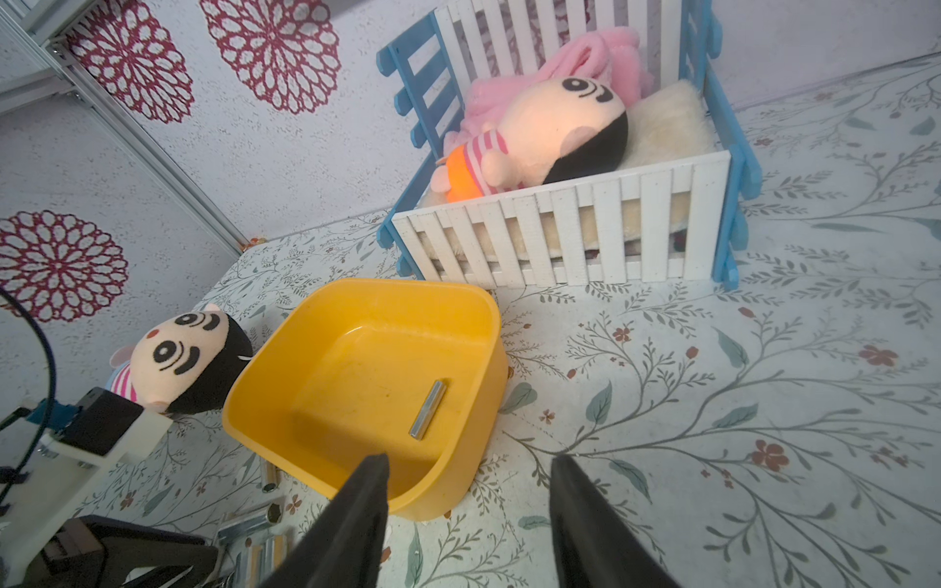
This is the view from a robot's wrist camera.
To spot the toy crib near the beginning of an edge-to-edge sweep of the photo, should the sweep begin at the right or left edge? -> right
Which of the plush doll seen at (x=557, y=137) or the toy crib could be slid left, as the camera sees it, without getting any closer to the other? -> the plush doll
